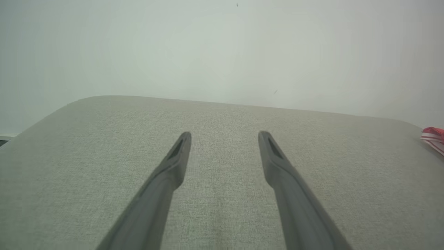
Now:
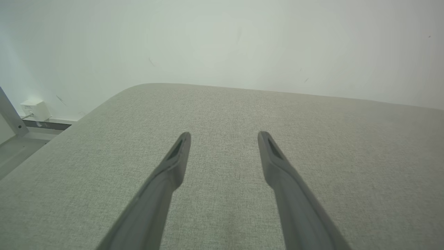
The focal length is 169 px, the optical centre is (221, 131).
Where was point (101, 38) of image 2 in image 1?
[44, 42]
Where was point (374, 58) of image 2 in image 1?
[338, 71]
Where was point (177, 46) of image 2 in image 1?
[135, 53]
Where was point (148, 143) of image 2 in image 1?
[75, 184]
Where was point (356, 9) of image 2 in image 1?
[321, 23]
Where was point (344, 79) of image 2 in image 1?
[310, 91]
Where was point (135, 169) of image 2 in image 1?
[51, 226]
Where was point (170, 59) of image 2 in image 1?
[128, 68]
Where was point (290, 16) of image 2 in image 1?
[256, 27]
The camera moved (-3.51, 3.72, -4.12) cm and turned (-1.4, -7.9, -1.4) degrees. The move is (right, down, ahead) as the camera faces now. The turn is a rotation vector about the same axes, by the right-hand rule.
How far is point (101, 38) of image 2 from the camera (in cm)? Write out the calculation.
Match in image 1: (44, 42)
Lens distortion: too large to triangulate
Depth by eye ≈ 58.6 cm
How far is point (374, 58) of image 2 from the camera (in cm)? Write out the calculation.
Match in image 1: (338, 71)
Lens distortion: too large to triangulate
Depth by eye ≈ 55.9 cm
